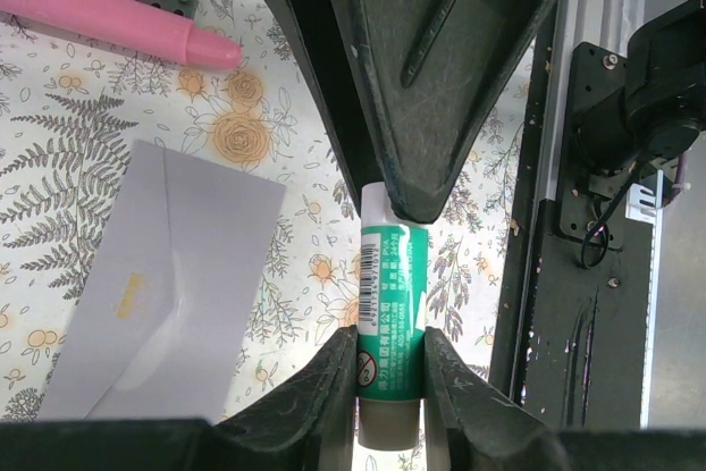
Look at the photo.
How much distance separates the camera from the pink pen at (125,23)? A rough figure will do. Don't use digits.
Thirteen inches

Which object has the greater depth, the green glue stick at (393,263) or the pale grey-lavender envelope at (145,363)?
The pale grey-lavender envelope

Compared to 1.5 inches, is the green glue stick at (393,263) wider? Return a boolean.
False

